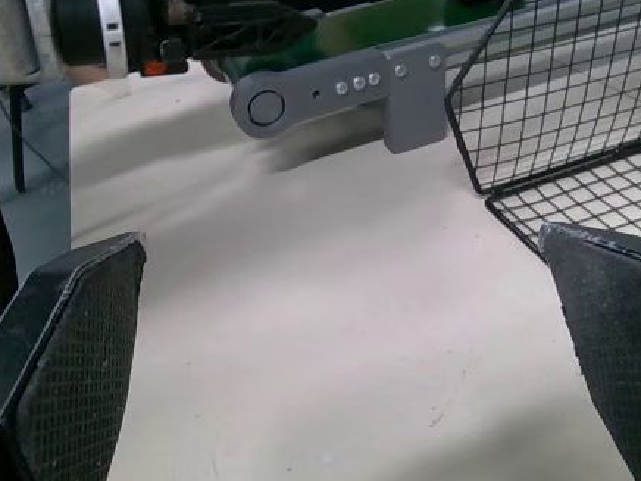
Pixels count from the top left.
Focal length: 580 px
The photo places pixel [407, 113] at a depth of 362 millimeters.
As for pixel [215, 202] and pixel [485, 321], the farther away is pixel [215, 202].
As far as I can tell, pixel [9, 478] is 58 millimeters from the camera.
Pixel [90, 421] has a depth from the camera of 72 millimeters.
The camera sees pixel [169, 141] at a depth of 433 millimeters.
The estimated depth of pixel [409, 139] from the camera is 373 millimeters.
